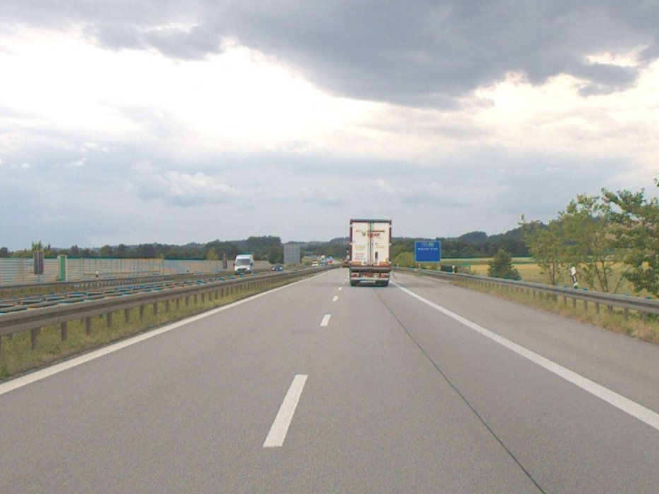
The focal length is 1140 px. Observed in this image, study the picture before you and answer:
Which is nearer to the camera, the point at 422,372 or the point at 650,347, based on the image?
the point at 422,372

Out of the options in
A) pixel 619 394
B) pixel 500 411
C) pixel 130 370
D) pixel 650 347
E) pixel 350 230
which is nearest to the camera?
pixel 500 411

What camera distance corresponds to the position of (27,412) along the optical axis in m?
11.5

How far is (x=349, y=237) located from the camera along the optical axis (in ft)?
228

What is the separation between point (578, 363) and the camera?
17.5 m

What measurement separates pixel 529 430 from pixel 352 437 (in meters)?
1.66

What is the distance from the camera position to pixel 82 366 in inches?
650

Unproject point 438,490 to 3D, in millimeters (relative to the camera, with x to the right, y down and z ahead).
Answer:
(730, 1555, 7581)

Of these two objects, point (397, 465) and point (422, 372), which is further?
point (422, 372)

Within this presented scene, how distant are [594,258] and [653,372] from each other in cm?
3921

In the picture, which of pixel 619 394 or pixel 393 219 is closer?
pixel 619 394

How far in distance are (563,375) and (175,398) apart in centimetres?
573

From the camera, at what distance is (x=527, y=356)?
18271 millimetres

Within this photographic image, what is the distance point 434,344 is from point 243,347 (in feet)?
11.9

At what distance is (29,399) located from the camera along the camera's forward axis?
41.5ft

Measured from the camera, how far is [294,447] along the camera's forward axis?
9.37 metres

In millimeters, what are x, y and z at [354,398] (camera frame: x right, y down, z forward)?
(289, 1623, 12749)

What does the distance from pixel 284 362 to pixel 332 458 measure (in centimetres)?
836

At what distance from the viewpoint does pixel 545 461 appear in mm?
8710

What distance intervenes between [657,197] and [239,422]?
1257 inches

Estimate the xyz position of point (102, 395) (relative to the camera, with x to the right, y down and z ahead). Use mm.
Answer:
(-2559, 1602, 12915)

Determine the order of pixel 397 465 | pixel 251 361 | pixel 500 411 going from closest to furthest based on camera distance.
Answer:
pixel 397 465
pixel 500 411
pixel 251 361

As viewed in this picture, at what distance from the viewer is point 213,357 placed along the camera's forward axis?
59.3ft
